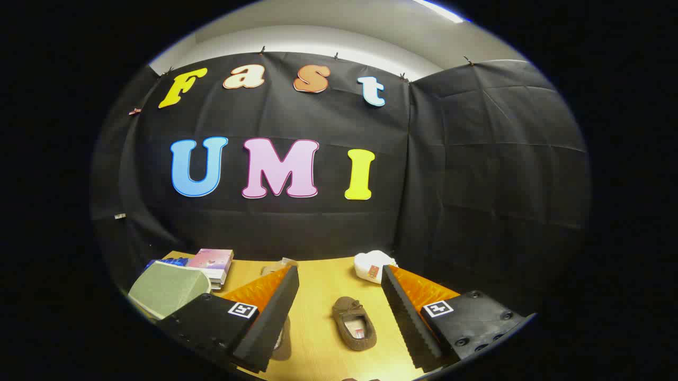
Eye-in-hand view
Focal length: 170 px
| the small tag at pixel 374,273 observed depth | 0.508 metres |
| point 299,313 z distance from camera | 0.394 metres |
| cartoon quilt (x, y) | no cartoon quilt in this image |
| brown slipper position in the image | 354,324 |
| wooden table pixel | 323,280 |
